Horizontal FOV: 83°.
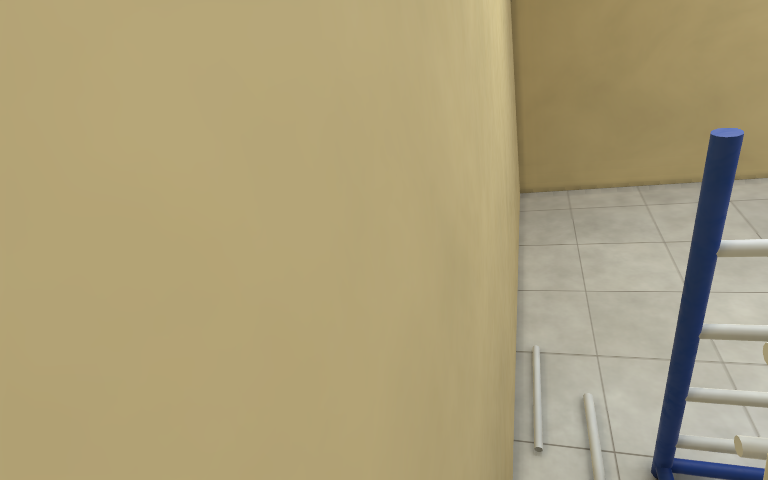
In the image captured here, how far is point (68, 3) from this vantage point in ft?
0.258

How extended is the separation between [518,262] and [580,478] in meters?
1.038

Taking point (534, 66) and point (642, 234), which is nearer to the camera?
point (642, 234)

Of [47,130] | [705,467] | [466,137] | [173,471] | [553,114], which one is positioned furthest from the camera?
[553,114]

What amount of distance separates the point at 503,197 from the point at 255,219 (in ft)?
3.695

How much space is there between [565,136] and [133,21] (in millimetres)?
2592

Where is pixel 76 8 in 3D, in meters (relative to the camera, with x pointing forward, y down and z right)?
(0.080, -0.043, -0.057)

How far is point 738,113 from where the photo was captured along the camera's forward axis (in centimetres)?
212.5

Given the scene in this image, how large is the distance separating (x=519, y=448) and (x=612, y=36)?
1.934m

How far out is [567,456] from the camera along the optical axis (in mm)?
1219

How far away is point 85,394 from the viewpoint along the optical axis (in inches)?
3.12

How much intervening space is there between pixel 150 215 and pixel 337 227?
94 mm

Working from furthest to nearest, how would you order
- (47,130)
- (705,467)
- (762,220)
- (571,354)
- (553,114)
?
(553,114)
(762,220)
(571,354)
(705,467)
(47,130)

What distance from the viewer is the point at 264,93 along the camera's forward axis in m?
0.136

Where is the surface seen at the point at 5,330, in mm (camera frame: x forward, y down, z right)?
(68, 14, -59)

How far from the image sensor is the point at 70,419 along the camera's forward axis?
77 millimetres

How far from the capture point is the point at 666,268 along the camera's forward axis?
180.4 cm

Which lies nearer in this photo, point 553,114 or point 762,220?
point 762,220

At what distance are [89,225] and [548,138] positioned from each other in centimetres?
260.5

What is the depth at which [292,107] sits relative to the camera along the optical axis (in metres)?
0.151

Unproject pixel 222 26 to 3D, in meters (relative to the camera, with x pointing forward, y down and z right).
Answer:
(0.118, -0.058, -0.044)

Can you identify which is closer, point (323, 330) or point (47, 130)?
point (47, 130)

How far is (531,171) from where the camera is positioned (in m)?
2.553
